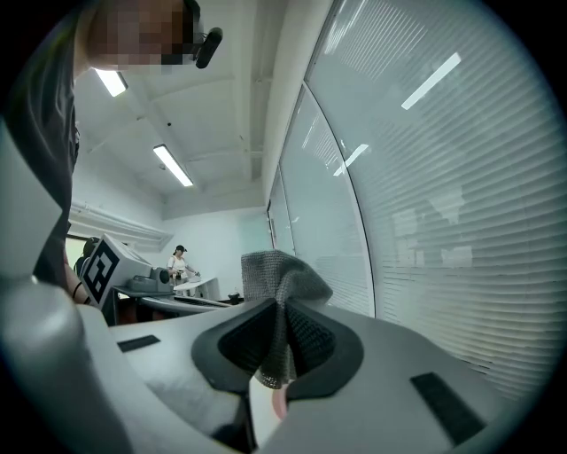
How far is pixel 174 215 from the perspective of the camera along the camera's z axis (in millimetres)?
2907

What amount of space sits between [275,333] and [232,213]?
11.011 feet

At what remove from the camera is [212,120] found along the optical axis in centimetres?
167.0

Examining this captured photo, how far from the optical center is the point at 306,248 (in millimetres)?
1199

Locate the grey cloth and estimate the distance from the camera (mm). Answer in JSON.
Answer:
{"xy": [276, 288], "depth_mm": 112}

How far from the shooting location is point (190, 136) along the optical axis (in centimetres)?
181.5

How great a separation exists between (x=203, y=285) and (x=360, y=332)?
3.575m

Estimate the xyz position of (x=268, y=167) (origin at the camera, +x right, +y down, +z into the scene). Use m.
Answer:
(-0.257, -1.189, 2.302)

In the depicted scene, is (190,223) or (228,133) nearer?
(228,133)

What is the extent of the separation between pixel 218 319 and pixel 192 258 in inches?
140.25

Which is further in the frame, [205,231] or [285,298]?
[205,231]

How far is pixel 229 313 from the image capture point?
0.075 metres

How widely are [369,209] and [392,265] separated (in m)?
0.229

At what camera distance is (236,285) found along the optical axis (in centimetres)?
295.5

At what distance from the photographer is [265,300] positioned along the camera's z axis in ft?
0.340

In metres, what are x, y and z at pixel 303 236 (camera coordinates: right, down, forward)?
(0.192, 0.041, 1.241)

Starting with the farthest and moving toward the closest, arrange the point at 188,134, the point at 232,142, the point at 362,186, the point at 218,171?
the point at 218,171 → the point at 232,142 → the point at 188,134 → the point at 362,186

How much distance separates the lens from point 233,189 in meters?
3.261
